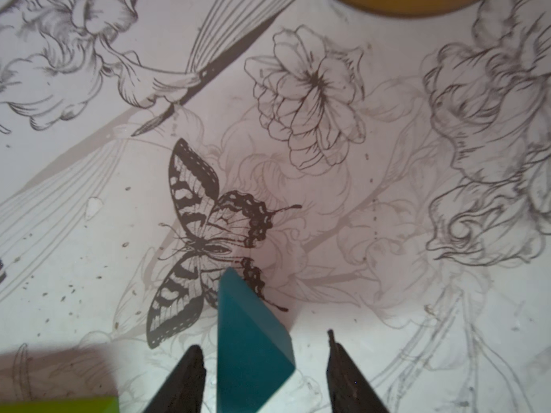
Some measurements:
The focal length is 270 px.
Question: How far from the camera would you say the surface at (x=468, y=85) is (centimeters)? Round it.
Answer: 13 cm

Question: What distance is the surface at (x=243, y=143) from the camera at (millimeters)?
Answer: 128 mm

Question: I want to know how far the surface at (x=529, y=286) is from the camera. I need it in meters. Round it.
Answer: 0.13 m

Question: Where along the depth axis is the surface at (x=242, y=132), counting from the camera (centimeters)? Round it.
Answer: 13 cm

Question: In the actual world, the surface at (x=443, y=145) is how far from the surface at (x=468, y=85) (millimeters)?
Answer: 29 mm

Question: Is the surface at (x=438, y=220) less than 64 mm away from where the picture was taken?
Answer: no

